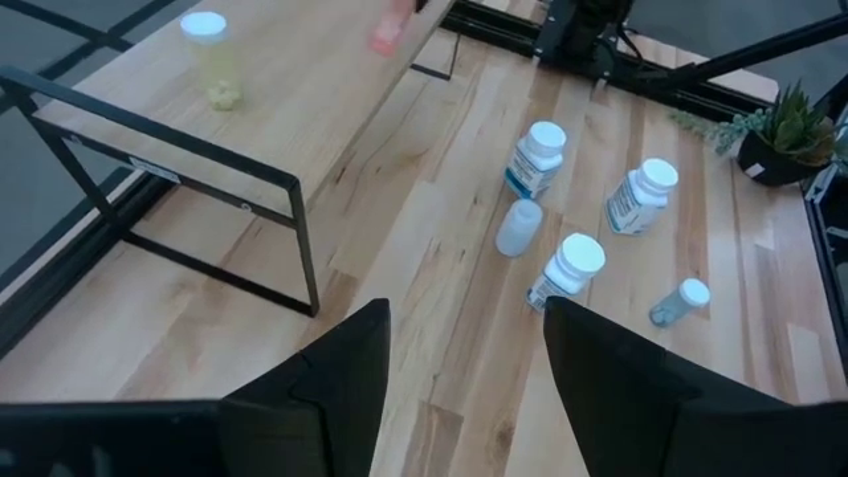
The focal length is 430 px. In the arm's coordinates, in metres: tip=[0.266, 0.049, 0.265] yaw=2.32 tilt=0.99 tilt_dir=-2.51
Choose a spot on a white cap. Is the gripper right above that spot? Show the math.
White cap: pixel (203, 24)
Spot straight below the gripper: below the picture
Error right in the picture ≈ -0.145 m
Error up in the picture ≈ 0.224 m
Picture right, in the arm's axes = (cos(yaw), sin(yaw)) = (cos(2.32), sin(2.32)) = (-0.681, 0.732)
Picture up, in the arm's axes = (-sin(yaw), cos(yaw)) = (-0.732, -0.681)
Move = error right · picture right + error up · picture up = -0.145 · (-0.681, 0.732) + 0.224 · (-0.732, -0.681) = (-0.065, -0.259) m
Target = tip + move = (0.266, 0.049) + (-0.065, -0.259) = (0.201, -0.210) m
Distance to move = √((-0.065)² + (-0.259)²) = 0.267 m
Lined up (within 0.02 m)? 0.267 ≥ 0.02, so no
